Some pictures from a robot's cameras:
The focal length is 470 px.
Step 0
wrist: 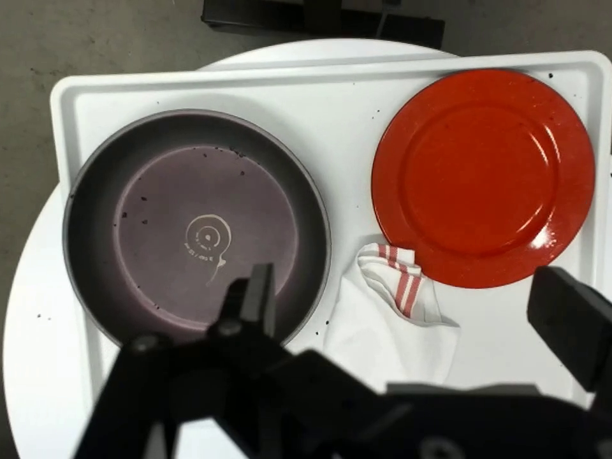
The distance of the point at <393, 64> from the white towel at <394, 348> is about 35.2 cm.
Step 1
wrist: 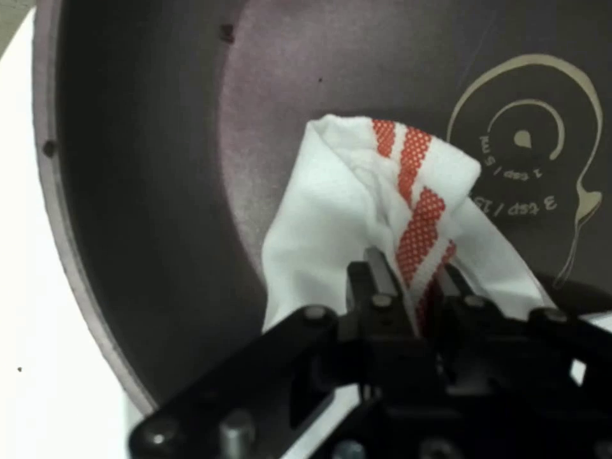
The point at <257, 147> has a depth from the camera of 18.5 cm.
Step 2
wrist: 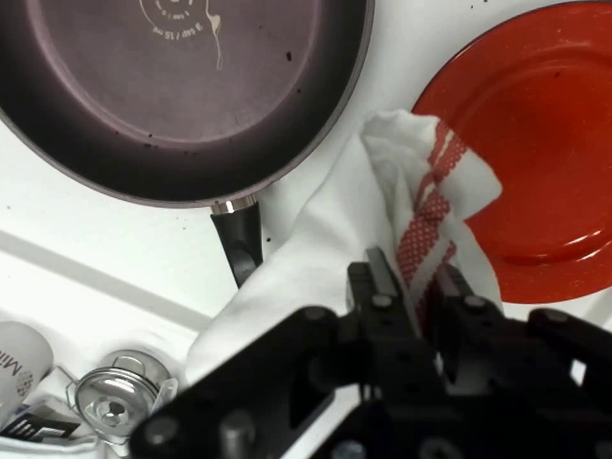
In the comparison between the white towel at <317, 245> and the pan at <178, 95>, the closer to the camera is the white towel.
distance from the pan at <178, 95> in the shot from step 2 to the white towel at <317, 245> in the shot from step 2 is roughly 29.1 cm
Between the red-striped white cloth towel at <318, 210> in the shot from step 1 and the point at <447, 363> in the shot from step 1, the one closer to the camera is the point at <447, 363> in the shot from step 1.
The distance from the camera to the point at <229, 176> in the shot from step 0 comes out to 57.9 cm.
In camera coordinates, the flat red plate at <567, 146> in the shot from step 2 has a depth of 39.4 cm.
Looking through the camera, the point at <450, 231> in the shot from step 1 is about 15.6 cm away.
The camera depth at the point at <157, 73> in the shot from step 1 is 16.0 cm.
